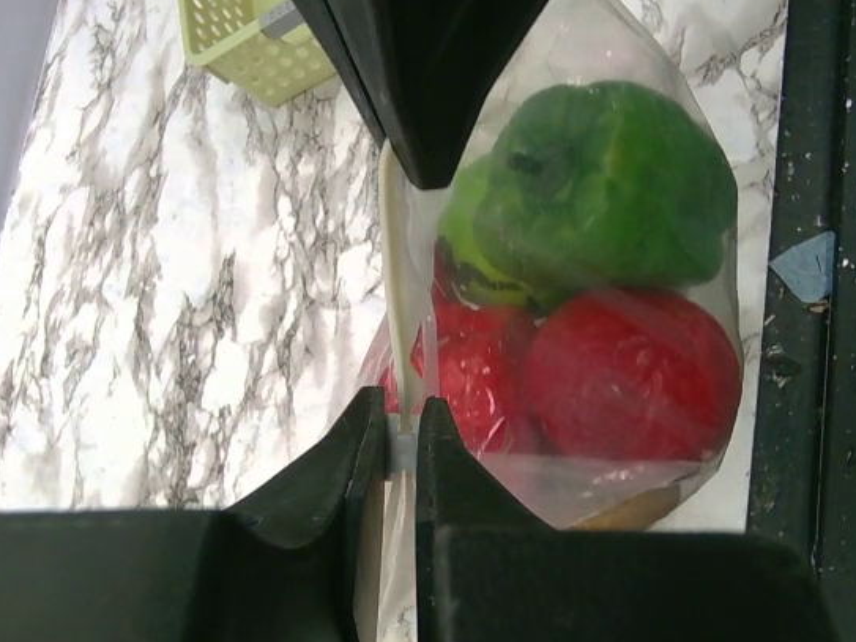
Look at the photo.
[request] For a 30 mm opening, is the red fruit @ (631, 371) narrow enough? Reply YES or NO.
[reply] NO
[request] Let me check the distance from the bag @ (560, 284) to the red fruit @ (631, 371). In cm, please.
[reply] 3.5 cm
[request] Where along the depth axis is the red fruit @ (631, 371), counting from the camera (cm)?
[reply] 19.0 cm
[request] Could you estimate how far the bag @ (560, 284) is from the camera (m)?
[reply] 0.196 m
